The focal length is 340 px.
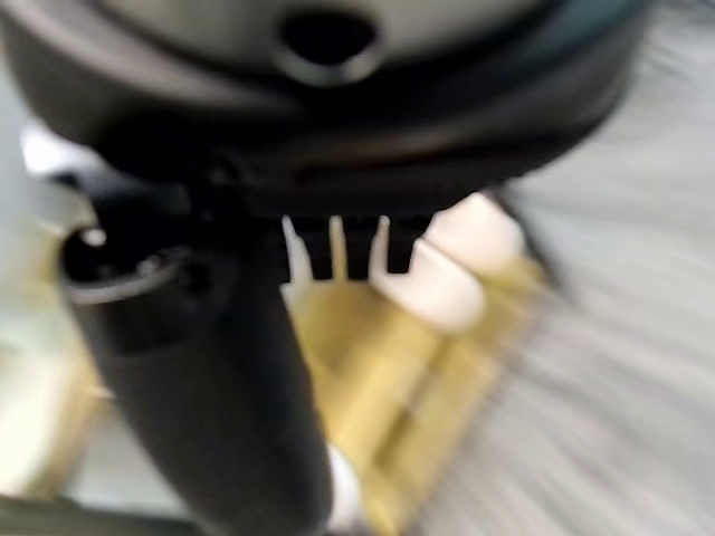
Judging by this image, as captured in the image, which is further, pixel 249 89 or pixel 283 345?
pixel 283 345

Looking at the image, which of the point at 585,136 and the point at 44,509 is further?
the point at 44,509

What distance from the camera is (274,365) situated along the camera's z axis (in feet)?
0.261

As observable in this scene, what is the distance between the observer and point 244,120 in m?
0.045

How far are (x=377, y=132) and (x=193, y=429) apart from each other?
2.72 inches

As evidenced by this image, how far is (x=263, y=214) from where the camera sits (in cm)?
6.5

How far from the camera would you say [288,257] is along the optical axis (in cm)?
10.8

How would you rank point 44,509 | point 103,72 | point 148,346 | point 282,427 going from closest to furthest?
point 103,72 < point 148,346 < point 282,427 < point 44,509

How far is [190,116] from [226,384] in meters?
0.051

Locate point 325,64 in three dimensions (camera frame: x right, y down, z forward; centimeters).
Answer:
(-0.4, -2.7, 4.3)

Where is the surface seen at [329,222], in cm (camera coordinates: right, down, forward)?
(-0.8, -1.6, 9.7)

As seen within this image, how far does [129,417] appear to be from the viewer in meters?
0.071

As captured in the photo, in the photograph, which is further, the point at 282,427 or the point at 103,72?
the point at 282,427

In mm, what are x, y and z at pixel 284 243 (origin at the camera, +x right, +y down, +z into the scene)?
(-22, -10, 99)

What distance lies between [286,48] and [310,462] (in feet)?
0.328

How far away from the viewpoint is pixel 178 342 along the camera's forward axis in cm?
6.3

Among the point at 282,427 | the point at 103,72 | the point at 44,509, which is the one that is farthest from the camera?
the point at 44,509

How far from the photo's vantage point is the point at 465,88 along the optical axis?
4.5 centimetres

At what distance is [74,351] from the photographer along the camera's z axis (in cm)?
36.1

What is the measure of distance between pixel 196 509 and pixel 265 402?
1.49 inches

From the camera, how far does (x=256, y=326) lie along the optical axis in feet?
0.239

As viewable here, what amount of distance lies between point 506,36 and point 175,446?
0.305 ft

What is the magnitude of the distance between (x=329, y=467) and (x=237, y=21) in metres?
0.117
